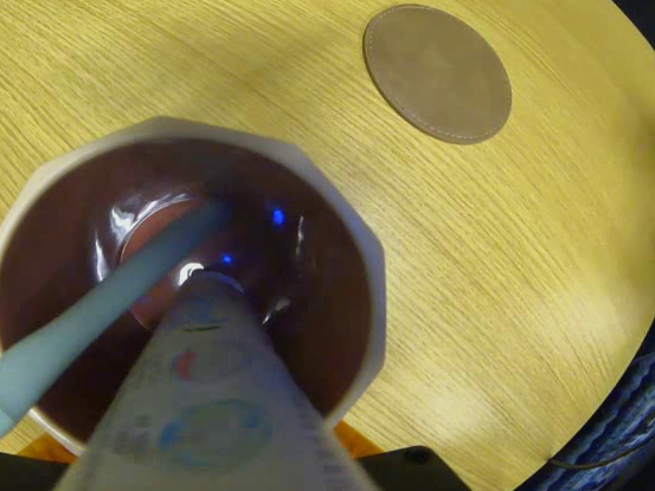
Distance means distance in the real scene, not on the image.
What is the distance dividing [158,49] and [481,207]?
0.594 feet

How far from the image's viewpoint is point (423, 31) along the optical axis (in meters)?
0.18

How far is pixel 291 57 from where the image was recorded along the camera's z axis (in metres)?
0.16

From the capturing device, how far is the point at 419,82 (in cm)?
17.8

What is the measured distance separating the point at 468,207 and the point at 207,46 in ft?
0.50

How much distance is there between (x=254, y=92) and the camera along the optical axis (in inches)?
6.05

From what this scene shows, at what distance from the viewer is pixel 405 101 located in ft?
0.57

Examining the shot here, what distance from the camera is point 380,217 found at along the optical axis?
0.565 ft

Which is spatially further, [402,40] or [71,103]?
[402,40]

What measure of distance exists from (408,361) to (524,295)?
0.08m

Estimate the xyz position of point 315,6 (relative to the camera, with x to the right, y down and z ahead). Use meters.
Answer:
(0.005, -0.139, 0.162)

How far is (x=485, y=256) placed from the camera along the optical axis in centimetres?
18.7

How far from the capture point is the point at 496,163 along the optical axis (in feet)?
0.62

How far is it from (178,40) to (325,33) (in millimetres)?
73

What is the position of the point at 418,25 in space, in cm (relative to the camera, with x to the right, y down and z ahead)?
(6.4, -13.6, 18.0)

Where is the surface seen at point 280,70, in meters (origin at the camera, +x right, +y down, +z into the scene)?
(-0.017, -0.091, 0.157)

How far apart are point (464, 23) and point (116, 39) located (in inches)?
8.02

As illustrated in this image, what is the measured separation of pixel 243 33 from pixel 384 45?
7.3 cm

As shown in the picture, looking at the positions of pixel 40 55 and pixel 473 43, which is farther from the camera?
pixel 473 43

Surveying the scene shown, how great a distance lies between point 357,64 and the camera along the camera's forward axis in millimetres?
168

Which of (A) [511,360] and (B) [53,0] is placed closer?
(B) [53,0]
